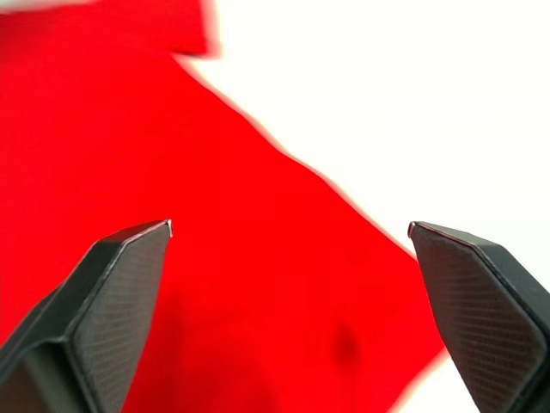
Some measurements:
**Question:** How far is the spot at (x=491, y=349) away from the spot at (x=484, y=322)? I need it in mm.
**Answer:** 5

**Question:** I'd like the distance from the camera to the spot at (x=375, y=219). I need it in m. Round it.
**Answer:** 0.19

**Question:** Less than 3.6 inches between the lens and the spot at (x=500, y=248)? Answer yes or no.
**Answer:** Yes.

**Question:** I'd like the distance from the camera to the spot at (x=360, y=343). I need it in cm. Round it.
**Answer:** 13

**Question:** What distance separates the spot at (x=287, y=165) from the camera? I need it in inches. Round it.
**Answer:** 8

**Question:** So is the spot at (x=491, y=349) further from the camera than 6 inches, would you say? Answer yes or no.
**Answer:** No.

